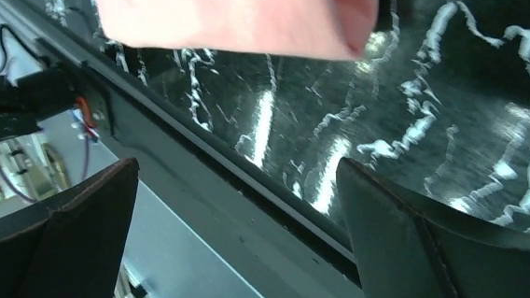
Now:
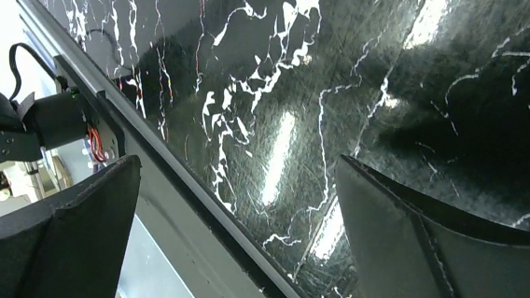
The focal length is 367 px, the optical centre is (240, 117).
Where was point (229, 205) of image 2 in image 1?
[205, 124]
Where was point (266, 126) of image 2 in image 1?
hidden
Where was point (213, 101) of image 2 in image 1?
hidden
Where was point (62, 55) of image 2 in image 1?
[42, 37]
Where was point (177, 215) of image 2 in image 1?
[165, 153]
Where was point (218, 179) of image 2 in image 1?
[194, 104]
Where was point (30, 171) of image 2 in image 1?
[19, 172]
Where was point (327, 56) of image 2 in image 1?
out of view
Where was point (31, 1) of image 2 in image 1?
out of view
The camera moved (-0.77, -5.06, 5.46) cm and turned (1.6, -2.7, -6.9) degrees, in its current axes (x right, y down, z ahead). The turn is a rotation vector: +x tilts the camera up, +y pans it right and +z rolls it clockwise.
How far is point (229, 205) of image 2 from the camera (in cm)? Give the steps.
Same point in image 1: (205, 124)
Lens distortion: small
With the camera's turn undone = (205, 124) rotated by (-1.6, 2.7, 6.9) degrees = (221, 131)
Disparity in y = 131 − 205 = -74 px
Pixels from centre = 131 − 117 = 14 px
Depth = (focal length × move down − pixels from centre × move ahead) / disparity = (367 × (-5.06) − 14 × 5.46) / (-74) = (-1857.02 − 76.44) / (-74) = -1933.46 / (-74) = 26.1 cm
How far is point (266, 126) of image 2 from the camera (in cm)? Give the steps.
Same point in image 1: hidden, so can't triangulate
Depth by eye ≈ 20.3 cm
